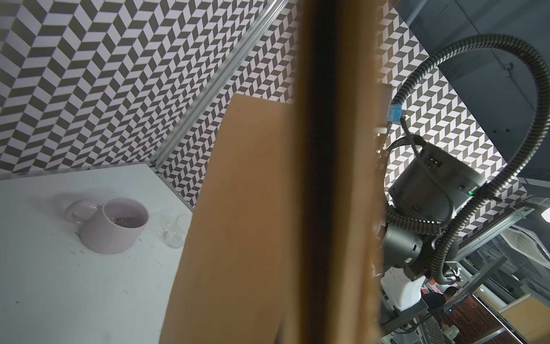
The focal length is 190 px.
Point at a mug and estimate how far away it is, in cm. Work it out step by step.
Position in the image: (111, 231)
Edge pixels: (105, 201), (109, 253)
Span in the image = sqrt((109 - 105)^2 + (253 - 201)^2) = 52 px
Physical span: about 11.3 cm
Distance from the camera = focal length * physical span / span in the image = 190 * 11.3 / 52 = 41.3 cm
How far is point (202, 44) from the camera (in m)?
0.527
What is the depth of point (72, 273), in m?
0.382
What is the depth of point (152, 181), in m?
0.670
